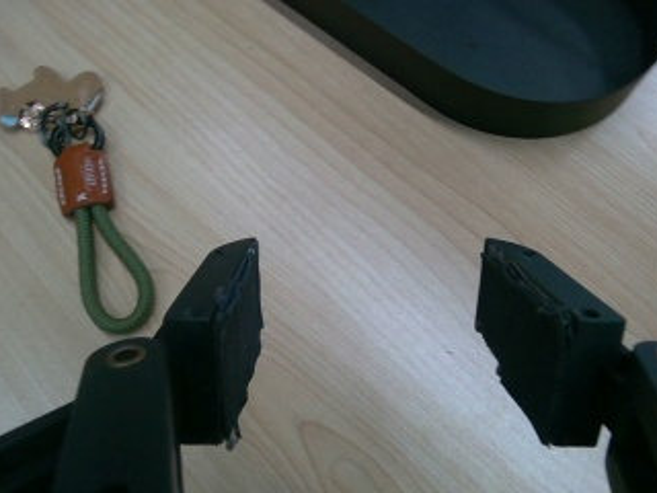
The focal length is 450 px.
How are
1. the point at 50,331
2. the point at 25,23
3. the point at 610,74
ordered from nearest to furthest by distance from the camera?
the point at 50,331 < the point at 610,74 < the point at 25,23

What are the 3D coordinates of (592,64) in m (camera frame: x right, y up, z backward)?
(0.151, 0.104, -0.251)

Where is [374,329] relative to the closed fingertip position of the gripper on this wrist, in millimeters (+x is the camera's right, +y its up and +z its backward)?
(11, -31, -88)

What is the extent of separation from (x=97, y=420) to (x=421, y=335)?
0.529 feet

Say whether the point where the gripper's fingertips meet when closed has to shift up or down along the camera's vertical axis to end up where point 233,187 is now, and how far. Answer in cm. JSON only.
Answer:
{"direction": "up", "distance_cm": 3.6}

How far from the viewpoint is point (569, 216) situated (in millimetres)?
219

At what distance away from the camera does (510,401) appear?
7.39 inches

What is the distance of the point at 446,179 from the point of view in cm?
22.8

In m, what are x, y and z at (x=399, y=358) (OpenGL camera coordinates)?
(0.031, -0.049, -0.195)

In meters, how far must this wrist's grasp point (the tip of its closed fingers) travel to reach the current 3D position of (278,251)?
0.108

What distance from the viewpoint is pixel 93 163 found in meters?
0.223

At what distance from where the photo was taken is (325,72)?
0.834ft

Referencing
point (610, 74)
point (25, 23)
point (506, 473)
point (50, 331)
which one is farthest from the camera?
point (25, 23)

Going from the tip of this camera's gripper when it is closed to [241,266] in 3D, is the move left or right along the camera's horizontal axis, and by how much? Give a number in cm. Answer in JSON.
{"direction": "left", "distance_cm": 2.7}

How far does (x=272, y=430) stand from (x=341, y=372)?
0.037m

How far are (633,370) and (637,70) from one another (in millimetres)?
254

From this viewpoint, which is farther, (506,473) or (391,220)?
(391,220)

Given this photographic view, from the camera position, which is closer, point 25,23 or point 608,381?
point 608,381

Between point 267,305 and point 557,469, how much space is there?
0.138 m

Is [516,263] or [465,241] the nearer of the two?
[516,263]

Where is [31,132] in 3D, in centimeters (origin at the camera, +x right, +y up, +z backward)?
(-16.2, 6.2, -24.3)

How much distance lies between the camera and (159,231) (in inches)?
8.66

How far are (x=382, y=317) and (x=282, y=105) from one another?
12.8 cm

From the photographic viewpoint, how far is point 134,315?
0.651 ft

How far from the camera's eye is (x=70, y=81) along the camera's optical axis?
248 millimetres

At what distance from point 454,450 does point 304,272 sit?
99 mm

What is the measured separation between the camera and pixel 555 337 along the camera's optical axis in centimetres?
7.0
